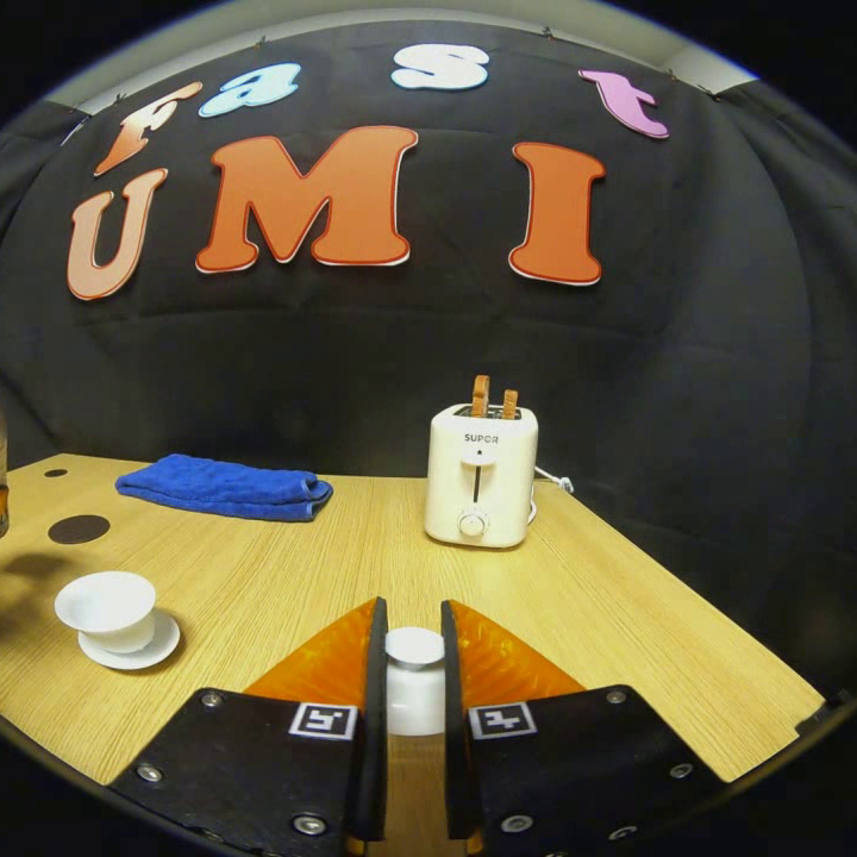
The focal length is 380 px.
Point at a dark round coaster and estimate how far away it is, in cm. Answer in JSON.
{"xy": [91, 525], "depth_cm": 37.5}
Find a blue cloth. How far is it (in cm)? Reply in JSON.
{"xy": [192, 483], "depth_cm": 52.9}
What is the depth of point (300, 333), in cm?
59.1
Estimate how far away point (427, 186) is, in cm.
48.7
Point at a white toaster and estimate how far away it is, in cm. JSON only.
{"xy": [482, 454], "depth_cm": 40.3}
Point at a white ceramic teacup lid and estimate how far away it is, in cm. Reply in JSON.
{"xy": [413, 644], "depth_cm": 11.2}
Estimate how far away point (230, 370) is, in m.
0.609
